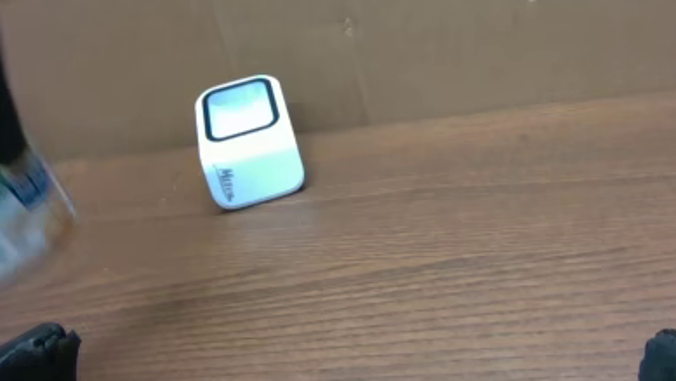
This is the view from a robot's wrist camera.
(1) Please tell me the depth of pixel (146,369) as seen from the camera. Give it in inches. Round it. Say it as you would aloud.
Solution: fifteen inches
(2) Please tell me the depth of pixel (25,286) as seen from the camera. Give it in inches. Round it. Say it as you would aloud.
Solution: twenty inches
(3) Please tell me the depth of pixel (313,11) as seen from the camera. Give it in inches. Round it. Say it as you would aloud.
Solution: twenty-four inches
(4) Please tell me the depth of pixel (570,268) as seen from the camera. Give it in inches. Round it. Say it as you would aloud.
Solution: fourteen inches
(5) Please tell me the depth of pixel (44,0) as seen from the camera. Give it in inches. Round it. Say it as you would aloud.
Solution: twenty-seven inches
